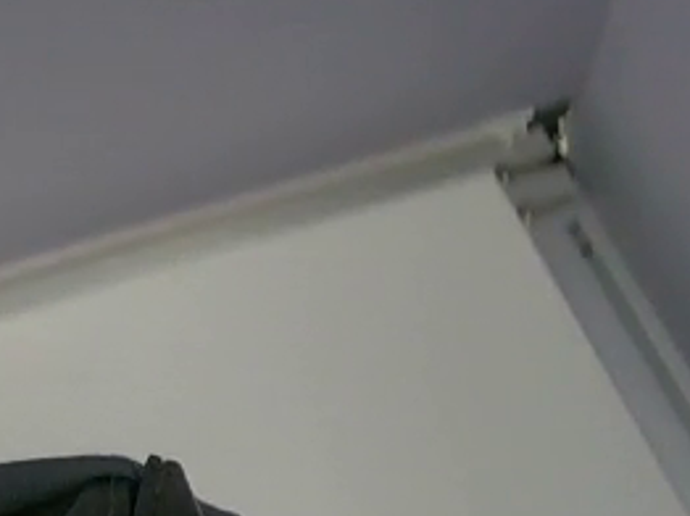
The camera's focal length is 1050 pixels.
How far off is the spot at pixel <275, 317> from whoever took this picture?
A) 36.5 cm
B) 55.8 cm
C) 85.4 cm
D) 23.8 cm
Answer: B) 55.8 cm
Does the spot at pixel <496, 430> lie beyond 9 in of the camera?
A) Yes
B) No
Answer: A) Yes
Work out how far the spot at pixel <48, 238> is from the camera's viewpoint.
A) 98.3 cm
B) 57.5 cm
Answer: B) 57.5 cm
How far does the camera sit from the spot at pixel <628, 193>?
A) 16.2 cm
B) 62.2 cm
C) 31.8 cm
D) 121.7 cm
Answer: B) 62.2 cm
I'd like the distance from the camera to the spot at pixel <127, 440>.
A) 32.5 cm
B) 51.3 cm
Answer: B) 51.3 cm
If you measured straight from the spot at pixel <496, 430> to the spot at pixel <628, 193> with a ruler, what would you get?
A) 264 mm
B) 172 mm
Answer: B) 172 mm
